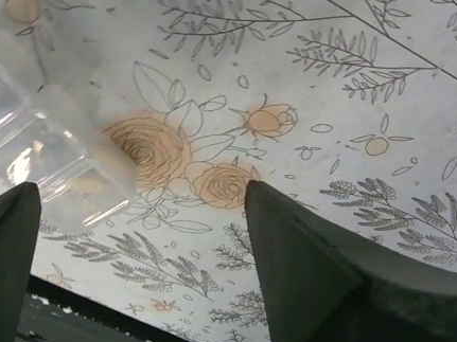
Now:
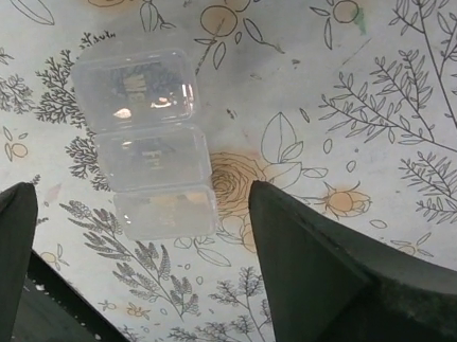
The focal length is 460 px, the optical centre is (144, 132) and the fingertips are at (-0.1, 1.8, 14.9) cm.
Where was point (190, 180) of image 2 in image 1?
[72, 161]
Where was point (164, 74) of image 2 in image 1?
out of view
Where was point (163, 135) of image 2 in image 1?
[18, 132]
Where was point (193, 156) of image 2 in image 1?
[55, 138]
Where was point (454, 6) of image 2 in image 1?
out of view
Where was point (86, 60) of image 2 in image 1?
out of view
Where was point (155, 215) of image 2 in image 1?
[72, 205]
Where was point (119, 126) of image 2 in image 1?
out of view
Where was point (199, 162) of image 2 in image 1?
[66, 141]
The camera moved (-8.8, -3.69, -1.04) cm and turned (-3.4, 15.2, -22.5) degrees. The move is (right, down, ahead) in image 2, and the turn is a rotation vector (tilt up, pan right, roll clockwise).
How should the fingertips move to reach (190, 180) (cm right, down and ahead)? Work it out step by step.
Same point in image 1: (72, 161)
Lens distortion: small
With the camera's turn undone = (72, 161) rotated by (3.4, -15.2, 22.5) degrees = (-59, 78)
Shift in x = -59 - 190 = -249 px
Pixels from centre = -59 - 144 = -203 px
Depth = (focal length * move right - pixels from centre * move ahead) / shift = (460 * (-8.8) - (-203) * (-1.04)) / (-249) = (-4048 - 211.12) / (-249) = -4259.12 / (-249) = 17.1 cm
Right of the camera = (x - centre x) * depth / focal length = (190 - 144) * 17.1 / 460 = 1.7 cm
Down from the camera = (y - centre y) * depth / focal length = (180 - 132) * 17.1 / 460 = 1.8 cm
Offset = (right, down, depth) - fingertips = (1.7, 1.8, 17.1) - (-0.1, 1.8, 14.9) = (1.8, 0.0, 2.2) cm
Between the fingers? maybe
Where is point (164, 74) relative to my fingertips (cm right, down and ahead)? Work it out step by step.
Same point in image 1: out of view, so can't triangulate
Depth ≈ 15.1 cm
Right of the camera = (x - centre x) * depth / focal length = (164 - 144) * 15.1 / 460 = 0.7 cm
Down from the camera = (y - centre y) * depth / focal length = (74 - 132) * 15.1 / 460 = -1.9 cm
Offset = (right, down, depth) - fingertips = (0.7, -1.9, 15.1) - (-0.1, 1.8, 14.9) = (0.8, -3.7, 0.2) cm
Between the fingers? no
